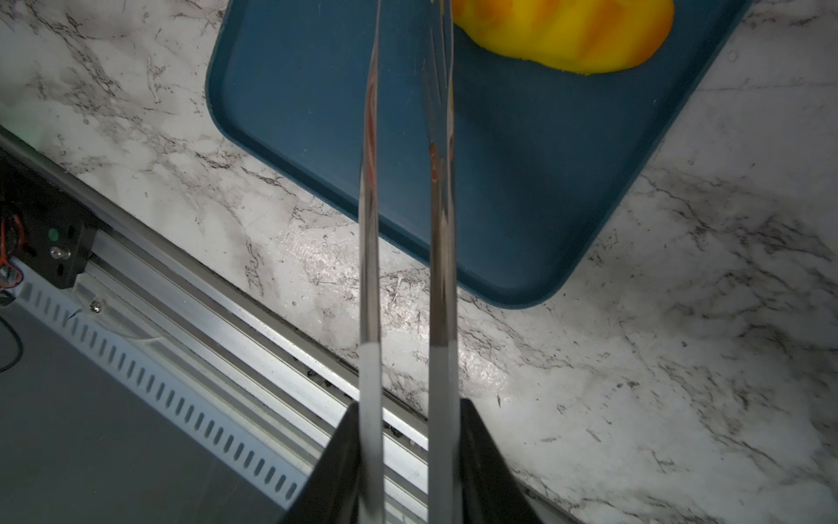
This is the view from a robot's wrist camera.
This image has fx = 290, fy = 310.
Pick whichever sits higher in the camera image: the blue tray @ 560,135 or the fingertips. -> The blue tray @ 560,135 is higher in the camera image.
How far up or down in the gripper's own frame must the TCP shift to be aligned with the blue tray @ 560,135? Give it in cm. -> Go 6.9 centimeters up.
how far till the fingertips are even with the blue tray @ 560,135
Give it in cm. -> Looks like 12.6 centimeters.
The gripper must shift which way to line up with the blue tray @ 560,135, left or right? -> right
